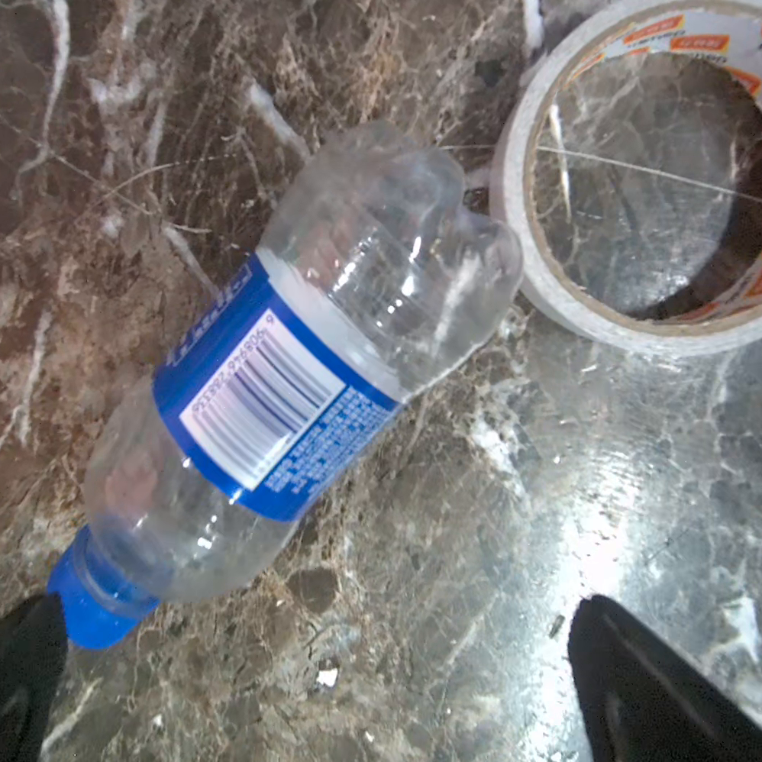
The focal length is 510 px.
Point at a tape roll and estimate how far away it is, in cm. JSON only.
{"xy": [737, 25], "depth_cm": 13.3}
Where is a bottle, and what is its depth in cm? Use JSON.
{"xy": [371, 292], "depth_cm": 11.4}
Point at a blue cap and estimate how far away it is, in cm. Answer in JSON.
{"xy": [106, 604], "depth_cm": 14.2}
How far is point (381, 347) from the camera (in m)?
0.12
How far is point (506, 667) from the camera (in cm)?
17.2
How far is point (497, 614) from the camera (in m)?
0.17
